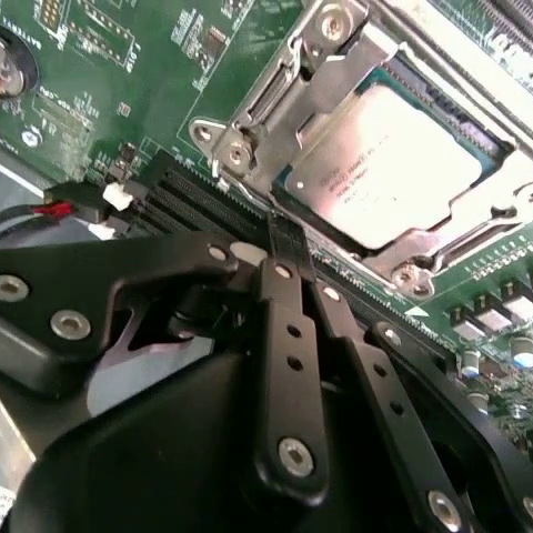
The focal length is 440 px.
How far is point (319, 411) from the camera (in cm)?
7.4
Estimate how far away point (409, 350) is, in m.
0.114
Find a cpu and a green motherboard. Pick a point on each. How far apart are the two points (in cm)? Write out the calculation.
Cpu: pixel (396, 167), depth ≈ 11.9 cm
Green motherboard: pixel (147, 66), depth ≈ 12.9 cm
Gap in the image plane ≈ 7.7 cm
Depth gap = 12.9 − 11.9 = 1.0 cm
Straight-line distance = √(gap in the image plane² + depth gap²) = √(7.7² + 1.0²) = 7.8 cm
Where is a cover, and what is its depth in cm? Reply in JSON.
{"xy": [337, 61], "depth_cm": 10.5}
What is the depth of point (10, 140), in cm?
16.8
